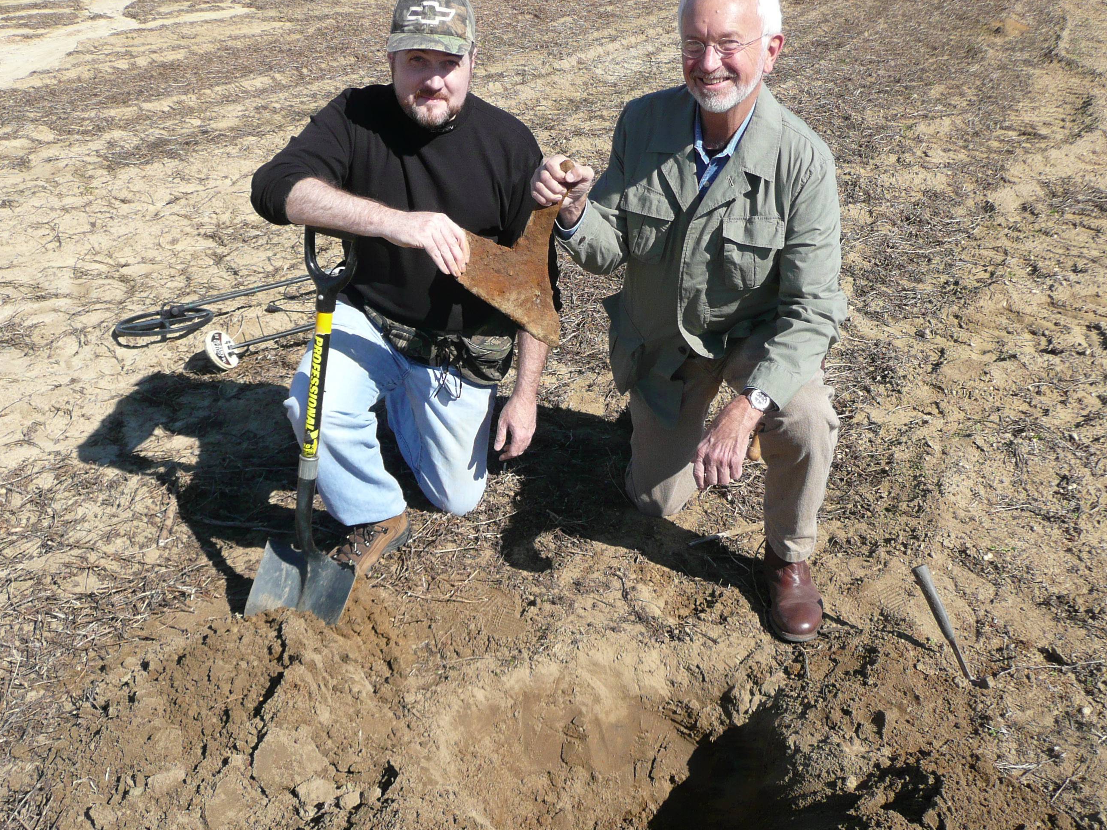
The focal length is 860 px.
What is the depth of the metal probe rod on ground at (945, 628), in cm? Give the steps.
Opposite edges: (918, 565), (967, 679)
Actual span ≈ 39.9 cm
Apparent span = √((967 - 918)² + (679 - 565)²) = 124 px
Distance = focal length · actual span / apparent span = 860 · 39.9 / 124 = 276.7 cm
